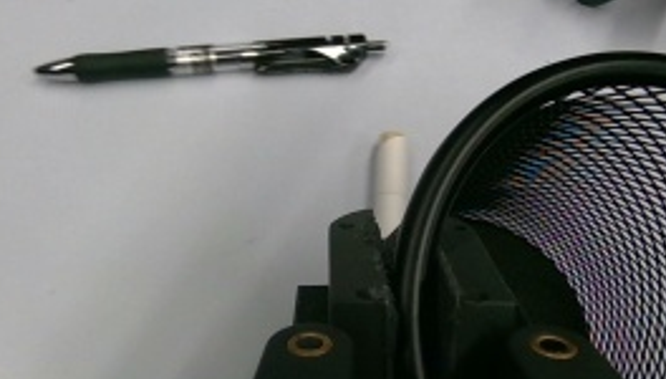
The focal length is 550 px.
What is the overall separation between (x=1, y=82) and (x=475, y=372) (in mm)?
239

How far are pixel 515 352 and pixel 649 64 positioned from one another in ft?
0.253

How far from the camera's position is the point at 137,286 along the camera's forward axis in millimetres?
206

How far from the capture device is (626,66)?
0.369 ft

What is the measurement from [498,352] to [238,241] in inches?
6.07

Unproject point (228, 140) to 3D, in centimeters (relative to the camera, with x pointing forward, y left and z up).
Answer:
(23.3, 4.4, 2.0)

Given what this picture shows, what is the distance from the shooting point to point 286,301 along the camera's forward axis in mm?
207

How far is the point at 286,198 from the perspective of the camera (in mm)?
224

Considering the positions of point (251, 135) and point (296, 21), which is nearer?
point (251, 135)

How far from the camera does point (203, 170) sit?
0.227m

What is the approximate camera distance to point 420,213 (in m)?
0.095

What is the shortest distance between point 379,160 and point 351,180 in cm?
1.5

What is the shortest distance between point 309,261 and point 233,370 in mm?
49

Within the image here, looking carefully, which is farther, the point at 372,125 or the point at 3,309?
the point at 372,125

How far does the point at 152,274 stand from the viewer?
208 millimetres

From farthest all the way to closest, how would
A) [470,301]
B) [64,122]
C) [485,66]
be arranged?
[485,66], [64,122], [470,301]

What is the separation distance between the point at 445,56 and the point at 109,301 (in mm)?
178

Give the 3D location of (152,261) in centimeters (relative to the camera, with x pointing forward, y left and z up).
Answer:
(21.0, 6.9, -2.8)

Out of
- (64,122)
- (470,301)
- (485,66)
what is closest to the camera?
(470,301)

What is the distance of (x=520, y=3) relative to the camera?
0.273 meters

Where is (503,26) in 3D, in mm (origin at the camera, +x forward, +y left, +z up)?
(267, -83, 78)

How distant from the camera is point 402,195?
218 mm

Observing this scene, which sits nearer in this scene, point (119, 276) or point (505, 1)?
point (119, 276)
